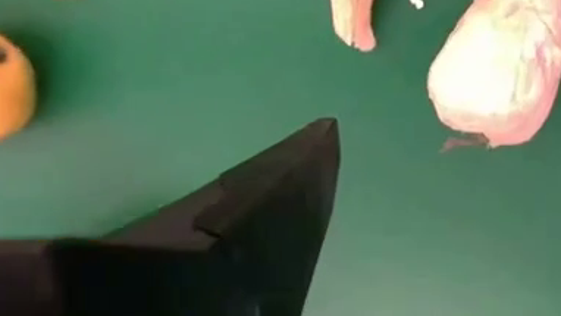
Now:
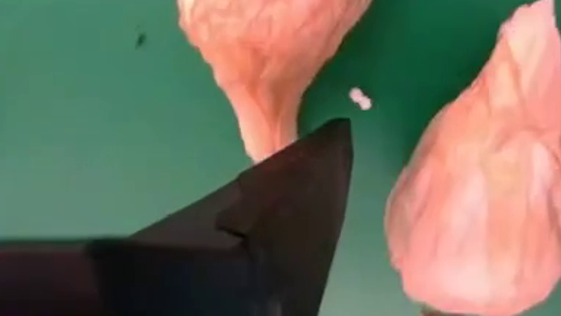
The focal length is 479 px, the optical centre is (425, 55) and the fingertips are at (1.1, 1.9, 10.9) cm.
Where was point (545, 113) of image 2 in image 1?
[543, 1]
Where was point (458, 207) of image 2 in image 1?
[473, 50]
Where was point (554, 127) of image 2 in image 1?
[550, 12]
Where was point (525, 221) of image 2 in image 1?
[519, 60]
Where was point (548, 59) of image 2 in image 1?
out of view
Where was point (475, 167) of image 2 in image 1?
[488, 27]
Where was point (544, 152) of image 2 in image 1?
[540, 25]
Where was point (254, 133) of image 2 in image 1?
[341, 12]
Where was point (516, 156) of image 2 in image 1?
[518, 22]
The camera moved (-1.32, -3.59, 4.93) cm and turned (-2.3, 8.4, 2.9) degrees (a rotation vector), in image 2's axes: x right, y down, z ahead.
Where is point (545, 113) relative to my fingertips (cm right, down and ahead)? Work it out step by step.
In image 1: (543, 1)
Lens distortion: small
With the camera's turn undone = (543, 1) rotated by (2.3, -8.4, -2.9) degrees = (468, -21)
Shift in y = -21 - 113 = -134 px
Pixels from centre = -21 - 55 = -76 px
Depth = (focal length · move down - pixels from centre · move ahead) / shift = (479 · (-3.59) - (-76) · 4.93) / (-134) = (-1719.61 - (-374.68)) / (-134) = -1344.93 / (-134) = 10.0 cm
Right of the camera = (x - centre x) · depth / focal length = (545 - 425) · 10.0 / 479 = 2.5 cm
Down from the camera = (y - centre y) · depth / focal length = (113 - 55) · 10.0 / 479 = 1.2 cm
From the fingertips = (right, down, depth) - fingertips = (2.5, 1.2, 10.0) - (1.1, 1.9, 10.9) = (1.4, -0.7, -0.9) cm
Between the fingers? yes
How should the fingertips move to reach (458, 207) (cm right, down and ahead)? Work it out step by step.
In image 1: (473, 50)
Lens distortion: small
With the camera's turn undone = (473, 50) rotated by (2.3, -8.4, -2.9) degrees = (402, 30)
Shift in y = 30 - 207 = -177 px
Pixels from centre = 30 - 55 = -25 px
Depth = (focal length · move down - pixels from centre · move ahead) / shift = (479 · (-3.59) - (-25) · 4.93) / (-177) = (-1719.61 - (-123.25)) / (-177) = -1596.36 / (-177) = 9.0 cm
Right of the camera = (x - centre x) · depth / focal length = (458 - 425) · 9.0 / 479 = 0.6 cm
Down from the camera = (y - centre y) · depth / focal length = (207 - 55) · 9.0 / 479 = 2.9 cm
From the fingertips = (right, down, depth) - fingertips = (0.6, 2.9, 9.0) - (1.1, 1.9, 10.9) = (-0.5, 1.0, -1.9) cm
Between the fingers? yes
